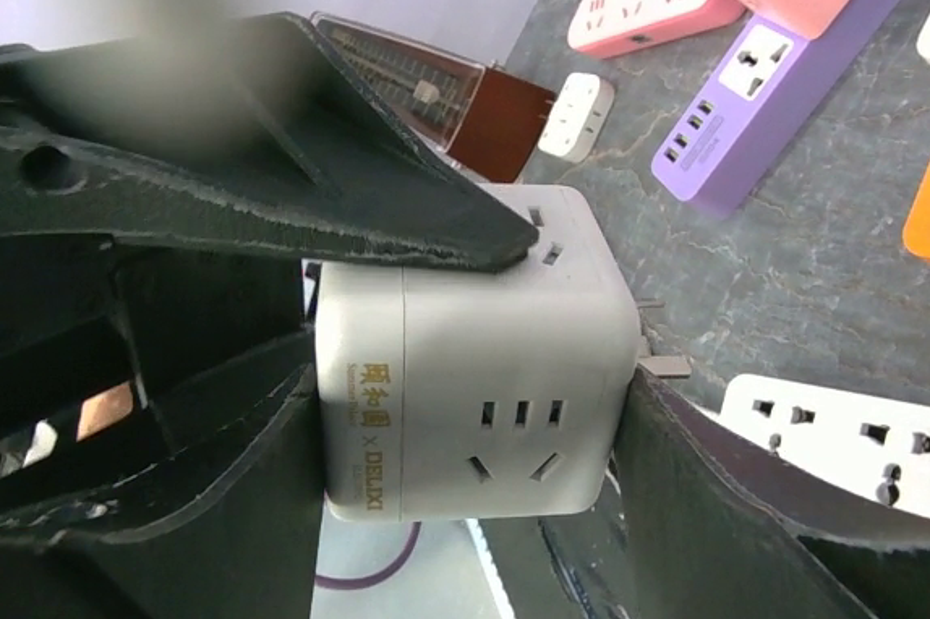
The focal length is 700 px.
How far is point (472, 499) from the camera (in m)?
0.138
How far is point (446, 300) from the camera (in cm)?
11.9
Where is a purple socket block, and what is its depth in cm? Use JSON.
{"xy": [726, 156], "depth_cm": 36.1}
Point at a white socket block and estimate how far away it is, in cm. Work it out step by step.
Pixel: (584, 101)
Endpoints: (559, 156), (596, 75)
Span in the image = sqrt((596 - 559)^2 + (156 - 75)^2) = 89 px
Real span ≈ 6.5 cm
Distance from the camera = focal length * real span / span in the image = 700 * 6.5 / 89 = 51.1 cm
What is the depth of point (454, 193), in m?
0.131
